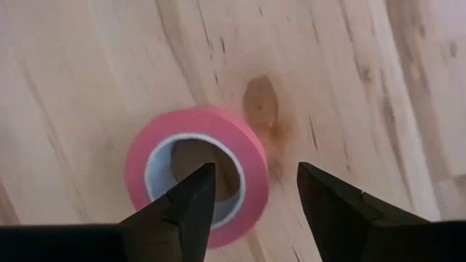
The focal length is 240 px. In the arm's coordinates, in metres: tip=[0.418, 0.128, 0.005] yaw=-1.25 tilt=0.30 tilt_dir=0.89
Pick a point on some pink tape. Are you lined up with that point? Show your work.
Pink tape: pixel (253, 171)
Where the gripper would land: (258, 171)
Error right in the picture ≈ -0.001 m
Error up in the picture ≈ 0.003 m
Picture right, in the arm's axes = (cos(yaw), sin(yaw)) = (cos(-1.25), sin(-1.25)) = (0.315, -0.949)
Picture up, in the arm's axes = (-sin(yaw), cos(yaw)) = (0.949, 0.315)
Move = error right × picture right + error up × picture up = -0.001 × (0.315, -0.949) + 0.003 × (0.949, 0.315) = (0.003, 0.002) m
New position = tip + move = (0.418, 0.128) + (0.003, 0.002) = (0.421, 0.130) m
Distance to move = √(0.003² + 0.002²) = 0.004 m
Lined up (within 0.02 m)? 0.004 < 0.02, so yes
